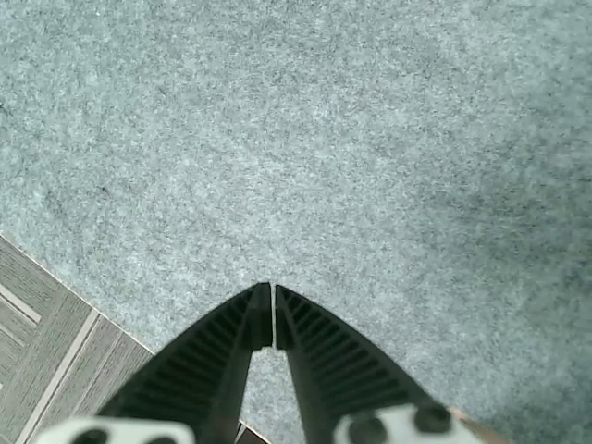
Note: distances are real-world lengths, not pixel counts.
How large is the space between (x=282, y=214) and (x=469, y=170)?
101 mm

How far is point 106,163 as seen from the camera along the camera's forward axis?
0.237 metres

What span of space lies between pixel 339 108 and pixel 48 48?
167 mm

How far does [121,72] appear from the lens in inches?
9.18

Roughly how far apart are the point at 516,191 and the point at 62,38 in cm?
26.0

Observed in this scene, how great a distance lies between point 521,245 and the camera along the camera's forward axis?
220 millimetres

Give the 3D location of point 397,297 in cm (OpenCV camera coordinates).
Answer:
(5.9, 4.3, 22.7)

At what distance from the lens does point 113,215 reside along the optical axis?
236 millimetres

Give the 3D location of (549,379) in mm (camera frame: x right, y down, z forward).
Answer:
(138, 85, 222)

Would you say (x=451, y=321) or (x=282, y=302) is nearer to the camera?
(x=282, y=302)

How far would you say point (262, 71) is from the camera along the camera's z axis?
228 millimetres

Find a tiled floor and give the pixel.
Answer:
(36,342)

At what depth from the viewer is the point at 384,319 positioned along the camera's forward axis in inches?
8.97

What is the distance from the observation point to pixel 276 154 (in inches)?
9.18

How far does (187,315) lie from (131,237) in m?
0.053

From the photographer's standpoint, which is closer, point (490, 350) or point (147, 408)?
point (147, 408)

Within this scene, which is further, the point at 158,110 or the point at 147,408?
the point at 158,110

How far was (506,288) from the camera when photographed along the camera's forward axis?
0.221m
